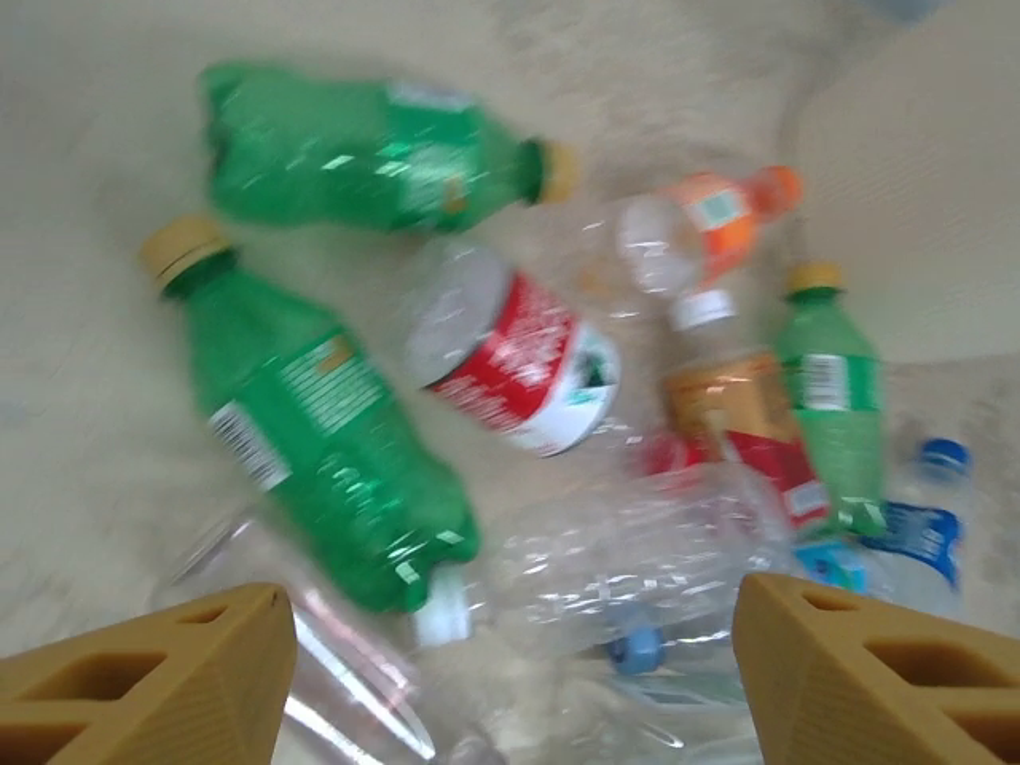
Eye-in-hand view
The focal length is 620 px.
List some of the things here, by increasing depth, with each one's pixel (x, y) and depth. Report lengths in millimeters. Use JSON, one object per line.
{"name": "green plastic bottle", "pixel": [294, 394], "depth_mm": 205}
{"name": "green plastic bottle", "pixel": [289, 149], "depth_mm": 225}
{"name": "clear plastic bottle", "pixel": [478, 333], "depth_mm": 225}
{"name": "clear plastic bottle", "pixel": [354, 698], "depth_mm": 254}
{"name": "clear plastic bottle", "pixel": [579, 571], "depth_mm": 268}
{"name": "clear plastic bottle", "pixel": [692, 662], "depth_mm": 302}
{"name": "bottle with brown label", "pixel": [725, 392], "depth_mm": 311}
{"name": "clear plastic bottle", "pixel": [671, 241], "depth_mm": 315}
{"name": "clear plastic bottle", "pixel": [848, 564], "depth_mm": 319}
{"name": "green plastic bottle", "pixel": [832, 373], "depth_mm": 340}
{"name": "clear plastic bottle", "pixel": [929, 498], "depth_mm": 454}

